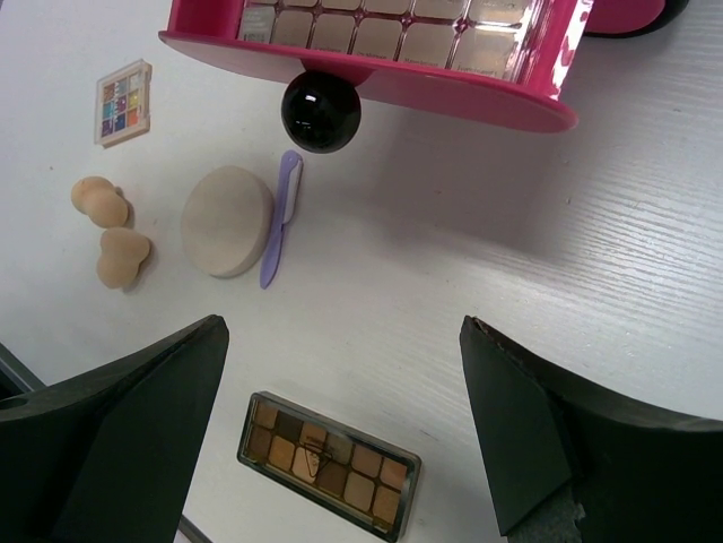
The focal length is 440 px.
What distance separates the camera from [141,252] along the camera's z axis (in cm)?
39.1

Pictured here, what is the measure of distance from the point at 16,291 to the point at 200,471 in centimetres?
34.0

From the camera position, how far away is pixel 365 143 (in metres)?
0.311

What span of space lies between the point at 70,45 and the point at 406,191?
47.6cm

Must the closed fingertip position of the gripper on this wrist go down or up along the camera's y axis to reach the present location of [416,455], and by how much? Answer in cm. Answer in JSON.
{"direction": "down", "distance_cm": 9.1}

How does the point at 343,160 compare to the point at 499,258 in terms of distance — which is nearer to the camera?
the point at 499,258

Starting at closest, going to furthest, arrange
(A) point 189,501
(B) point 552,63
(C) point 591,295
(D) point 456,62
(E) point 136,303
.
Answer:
(B) point 552,63 → (D) point 456,62 → (C) point 591,295 → (A) point 189,501 → (E) point 136,303

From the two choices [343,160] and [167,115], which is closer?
[343,160]

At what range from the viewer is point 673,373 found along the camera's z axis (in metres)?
0.215

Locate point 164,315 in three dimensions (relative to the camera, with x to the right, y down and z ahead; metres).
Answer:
(-0.172, 0.032, 0.384)

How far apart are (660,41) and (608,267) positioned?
12.5 centimetres

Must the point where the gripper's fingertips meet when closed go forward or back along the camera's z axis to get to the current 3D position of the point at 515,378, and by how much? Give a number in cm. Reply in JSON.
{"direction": "back", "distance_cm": 4.8}

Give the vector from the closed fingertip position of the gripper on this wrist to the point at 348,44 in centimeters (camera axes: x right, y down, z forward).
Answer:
(0.1, -11.0, 2.7)

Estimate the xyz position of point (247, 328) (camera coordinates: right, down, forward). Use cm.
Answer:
(-8.7, 3.9, 34.0)

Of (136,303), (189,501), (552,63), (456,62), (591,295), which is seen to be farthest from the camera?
(136,303)

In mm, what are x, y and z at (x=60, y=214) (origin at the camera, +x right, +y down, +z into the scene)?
(-329, -70, 478)

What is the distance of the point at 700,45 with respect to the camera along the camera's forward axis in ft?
0.741

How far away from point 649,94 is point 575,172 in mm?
53

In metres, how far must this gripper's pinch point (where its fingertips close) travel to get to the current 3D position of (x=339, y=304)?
0.156

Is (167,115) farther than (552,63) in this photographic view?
Yes

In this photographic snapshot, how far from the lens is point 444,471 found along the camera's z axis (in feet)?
0.853

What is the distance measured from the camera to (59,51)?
51.9 centimetres

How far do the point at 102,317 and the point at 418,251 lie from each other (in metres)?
0.324

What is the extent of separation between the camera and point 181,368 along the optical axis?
0.377 feet

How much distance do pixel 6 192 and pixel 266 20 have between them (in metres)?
0.521

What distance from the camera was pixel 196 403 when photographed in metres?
0.125

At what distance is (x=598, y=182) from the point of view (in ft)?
0.788
